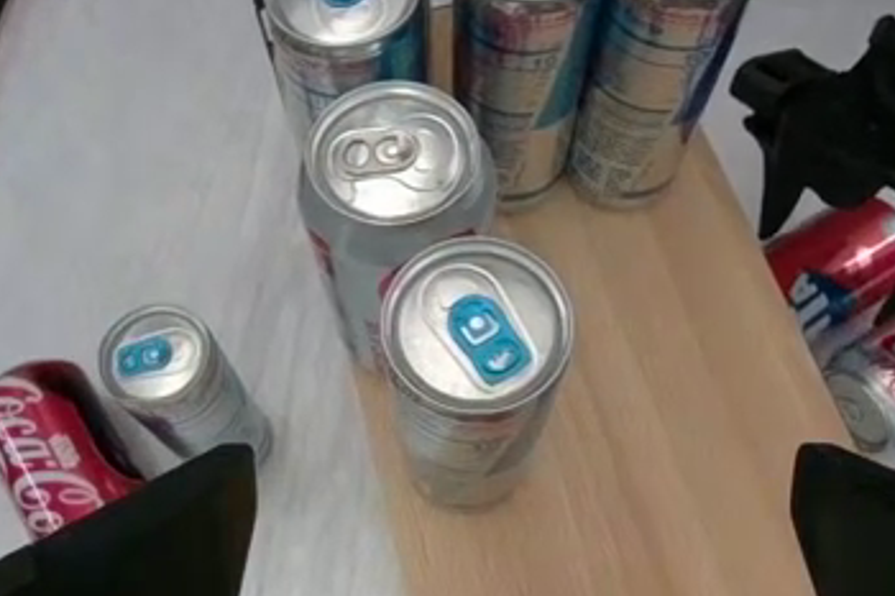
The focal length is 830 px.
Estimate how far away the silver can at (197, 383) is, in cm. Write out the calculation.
True size ≈ 4.8 cm
Edge pixels: (151, 430), (225, 356)
Apparent size = sqrt((225 - 151)^2 + (430 - 356)^2) = 105 px
Depth = focal length * true size / apparent size = 830 * 4.8 / 105 = 37.9 cm
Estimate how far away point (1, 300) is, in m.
0.536
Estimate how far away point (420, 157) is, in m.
0.257
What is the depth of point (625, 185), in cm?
36.9
